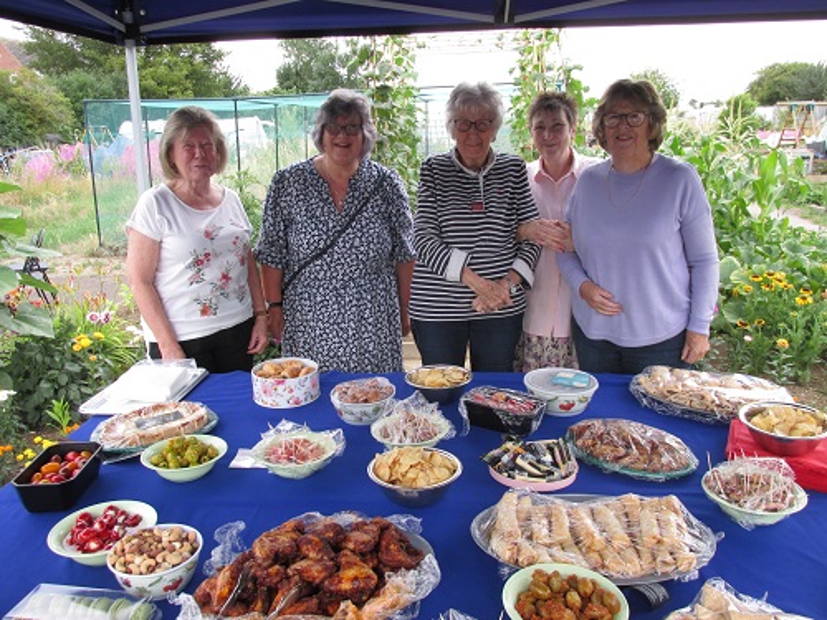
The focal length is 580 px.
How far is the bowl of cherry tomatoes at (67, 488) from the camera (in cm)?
138.9
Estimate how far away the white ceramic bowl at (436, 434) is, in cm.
159.5
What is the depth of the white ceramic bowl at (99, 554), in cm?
123.7
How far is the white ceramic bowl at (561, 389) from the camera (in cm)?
176.8
